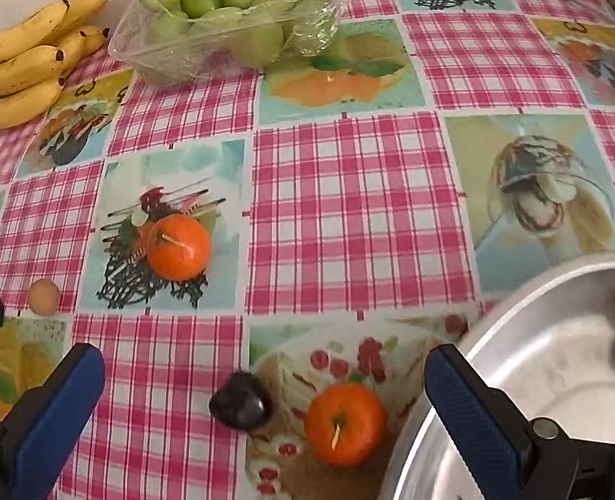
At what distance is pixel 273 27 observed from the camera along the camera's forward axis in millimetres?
223

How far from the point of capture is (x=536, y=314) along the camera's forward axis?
157 millimetres

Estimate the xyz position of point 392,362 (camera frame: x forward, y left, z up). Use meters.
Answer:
(0.181, -0.043, -0.055)

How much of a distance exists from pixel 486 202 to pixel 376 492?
164 millimetres

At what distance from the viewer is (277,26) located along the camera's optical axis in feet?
0.726

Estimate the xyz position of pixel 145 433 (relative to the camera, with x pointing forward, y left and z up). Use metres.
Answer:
(0.184, 0.087, -0.105)

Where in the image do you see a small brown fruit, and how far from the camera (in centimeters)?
(42, 296), 21.0 centimeters

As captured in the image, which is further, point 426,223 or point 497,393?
point 426,223

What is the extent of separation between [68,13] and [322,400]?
41.8cm

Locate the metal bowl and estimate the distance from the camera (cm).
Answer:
(546, 384), 16.0 cm

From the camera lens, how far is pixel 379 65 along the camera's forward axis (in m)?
0.256

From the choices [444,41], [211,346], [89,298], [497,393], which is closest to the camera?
[497,393]

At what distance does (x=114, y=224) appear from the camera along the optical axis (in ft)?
0.797

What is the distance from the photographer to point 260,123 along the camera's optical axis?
25.1cm

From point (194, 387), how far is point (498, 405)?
0.160 m

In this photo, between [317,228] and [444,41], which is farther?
[444,41]

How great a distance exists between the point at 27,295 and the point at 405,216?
0.250 metres

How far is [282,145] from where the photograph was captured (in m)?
0.241

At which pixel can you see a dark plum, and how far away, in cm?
[240,409], 16.3 cm

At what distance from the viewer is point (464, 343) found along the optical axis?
14.8cm
